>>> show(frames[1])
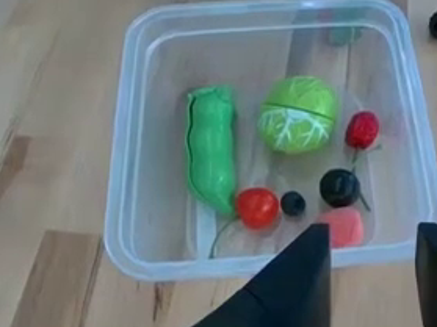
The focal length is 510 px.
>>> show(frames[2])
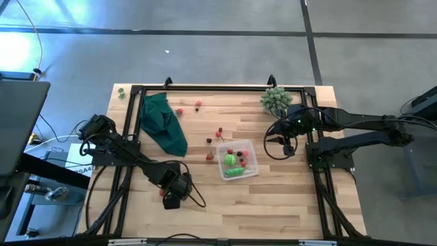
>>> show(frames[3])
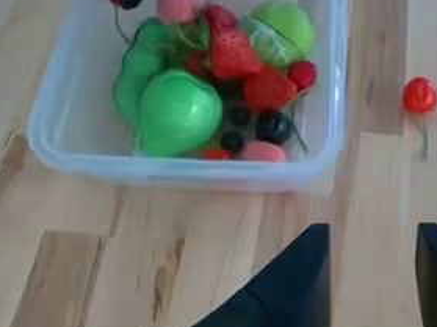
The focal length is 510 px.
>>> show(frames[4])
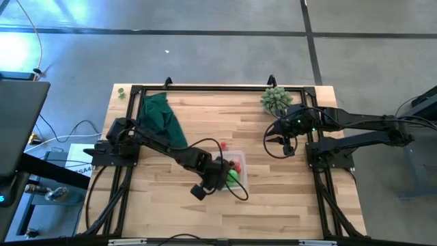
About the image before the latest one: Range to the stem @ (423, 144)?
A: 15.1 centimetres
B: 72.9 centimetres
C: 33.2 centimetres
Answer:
C: 33.2 centimetres
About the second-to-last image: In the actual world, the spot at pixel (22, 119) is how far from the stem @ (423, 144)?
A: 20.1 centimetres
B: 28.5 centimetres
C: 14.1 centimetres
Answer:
B: 28.5 centimetres
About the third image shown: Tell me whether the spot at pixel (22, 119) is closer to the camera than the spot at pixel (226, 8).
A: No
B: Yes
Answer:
A: No
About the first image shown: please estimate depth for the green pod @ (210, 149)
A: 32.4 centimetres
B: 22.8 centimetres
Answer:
A: 32.4 centimetres
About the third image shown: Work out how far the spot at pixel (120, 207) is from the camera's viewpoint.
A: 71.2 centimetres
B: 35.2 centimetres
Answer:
B: 35.2 centimetres
